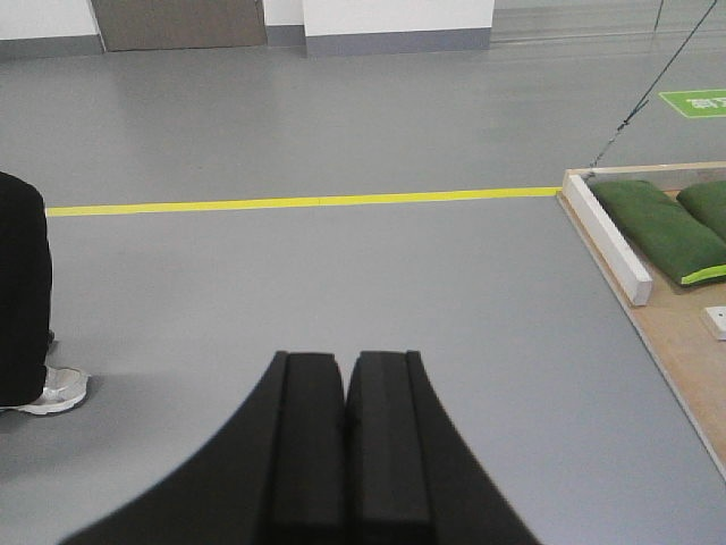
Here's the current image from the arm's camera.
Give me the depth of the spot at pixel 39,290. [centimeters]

Its depth is about 105.2 cm.

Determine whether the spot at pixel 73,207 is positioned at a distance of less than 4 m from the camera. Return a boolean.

true

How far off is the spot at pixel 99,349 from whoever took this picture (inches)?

53.1 in, roughly.

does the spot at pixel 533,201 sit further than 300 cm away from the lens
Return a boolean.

false

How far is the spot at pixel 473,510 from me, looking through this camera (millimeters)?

Looks like 84 mm.

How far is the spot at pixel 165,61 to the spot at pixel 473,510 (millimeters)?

Close to 3363 mm.

